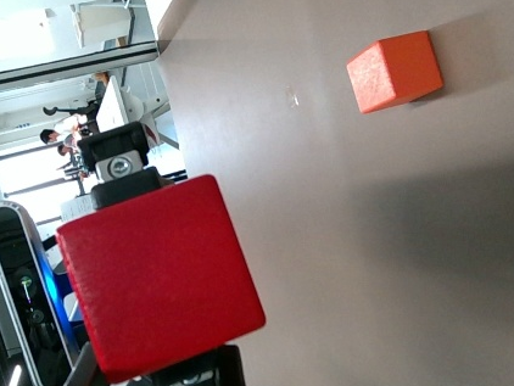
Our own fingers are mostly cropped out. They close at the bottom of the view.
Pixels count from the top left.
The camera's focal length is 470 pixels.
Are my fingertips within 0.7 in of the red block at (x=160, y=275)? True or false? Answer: false
